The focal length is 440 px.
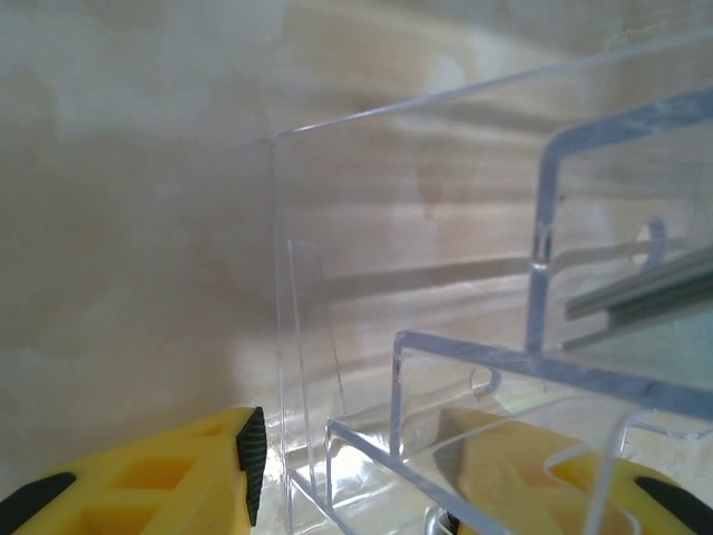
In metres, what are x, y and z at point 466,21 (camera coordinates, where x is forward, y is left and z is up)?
(0.115, -0.031, 0.066)

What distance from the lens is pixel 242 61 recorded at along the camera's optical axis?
0.292ft

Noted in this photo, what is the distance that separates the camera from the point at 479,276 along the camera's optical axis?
0.441ft

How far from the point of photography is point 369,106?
0.346ft

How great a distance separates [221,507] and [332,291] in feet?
0.182

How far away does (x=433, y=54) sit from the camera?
0.366ft

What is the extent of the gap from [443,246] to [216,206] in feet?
0.212

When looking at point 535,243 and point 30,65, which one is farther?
point 535,243

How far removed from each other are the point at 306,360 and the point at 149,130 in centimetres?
6.2

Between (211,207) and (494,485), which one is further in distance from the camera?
(211,207)

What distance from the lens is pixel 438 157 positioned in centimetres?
11.8

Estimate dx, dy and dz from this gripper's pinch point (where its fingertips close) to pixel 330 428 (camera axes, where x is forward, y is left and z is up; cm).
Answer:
(2.2, 0.6, -0.7)

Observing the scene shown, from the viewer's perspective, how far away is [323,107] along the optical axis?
0.099 meters

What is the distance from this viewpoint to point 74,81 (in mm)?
76

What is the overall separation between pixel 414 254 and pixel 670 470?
22.6 centimetres

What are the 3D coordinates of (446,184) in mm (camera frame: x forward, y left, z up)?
(121, -27, 24)

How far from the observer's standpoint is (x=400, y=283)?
12.0 cm

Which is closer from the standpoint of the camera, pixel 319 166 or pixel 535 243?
pixel 319 166

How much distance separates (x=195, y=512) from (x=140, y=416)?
0.043 meters

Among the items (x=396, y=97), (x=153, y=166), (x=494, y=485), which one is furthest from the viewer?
(x=396, y=97)

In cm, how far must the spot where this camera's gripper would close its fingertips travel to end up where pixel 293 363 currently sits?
2.3

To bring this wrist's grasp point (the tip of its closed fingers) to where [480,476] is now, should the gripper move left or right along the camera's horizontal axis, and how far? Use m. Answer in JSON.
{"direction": "right", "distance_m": 0.020}

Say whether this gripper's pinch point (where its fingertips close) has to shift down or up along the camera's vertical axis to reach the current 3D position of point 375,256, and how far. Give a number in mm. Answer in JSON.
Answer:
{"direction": "up", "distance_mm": 38}

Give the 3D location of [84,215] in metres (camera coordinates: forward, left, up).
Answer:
(0.080, 0.049, 0.010)

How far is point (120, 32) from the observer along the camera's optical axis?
0.255 ft

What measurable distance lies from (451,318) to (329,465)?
54 millimetres

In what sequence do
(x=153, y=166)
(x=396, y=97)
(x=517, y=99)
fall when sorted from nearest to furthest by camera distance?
(x=153, y=166)
(x=396, y=97)
(x=517, y=99)
